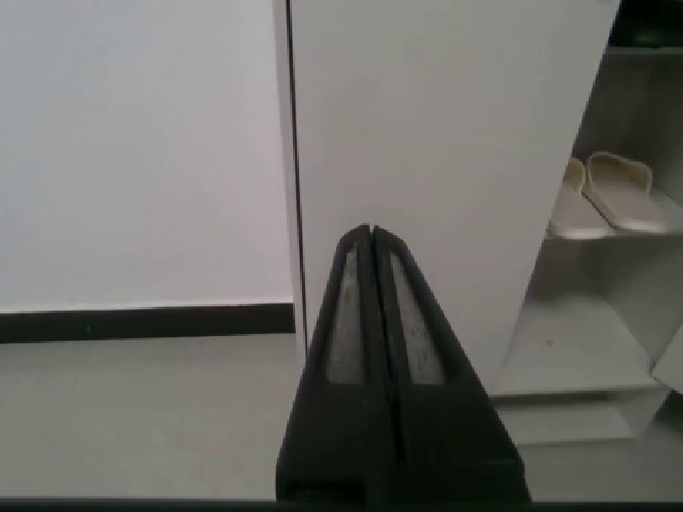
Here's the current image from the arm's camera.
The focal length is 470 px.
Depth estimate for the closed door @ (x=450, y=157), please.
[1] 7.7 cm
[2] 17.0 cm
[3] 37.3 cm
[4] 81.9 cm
3
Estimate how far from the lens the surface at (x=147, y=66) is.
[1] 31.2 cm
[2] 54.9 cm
2
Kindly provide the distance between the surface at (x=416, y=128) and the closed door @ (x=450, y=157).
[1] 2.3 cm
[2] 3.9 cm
2
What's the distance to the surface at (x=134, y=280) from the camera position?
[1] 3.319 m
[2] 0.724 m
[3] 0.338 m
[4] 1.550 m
2
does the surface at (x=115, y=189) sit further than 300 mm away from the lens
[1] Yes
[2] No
1
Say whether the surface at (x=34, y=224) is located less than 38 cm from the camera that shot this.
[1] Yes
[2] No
2
